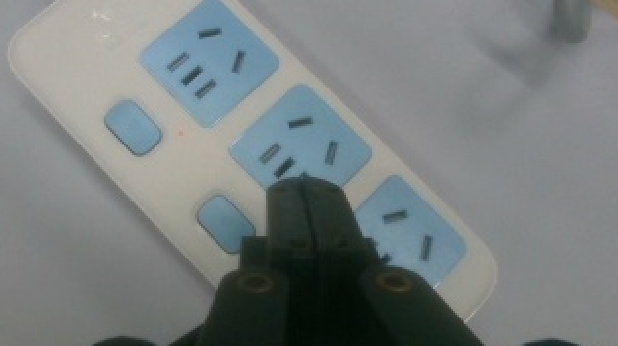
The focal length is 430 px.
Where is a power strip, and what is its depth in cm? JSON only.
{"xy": [189, 103], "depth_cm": 13.6}
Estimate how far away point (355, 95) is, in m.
0.173
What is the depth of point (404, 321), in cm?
6.2
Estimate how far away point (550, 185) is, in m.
0.174
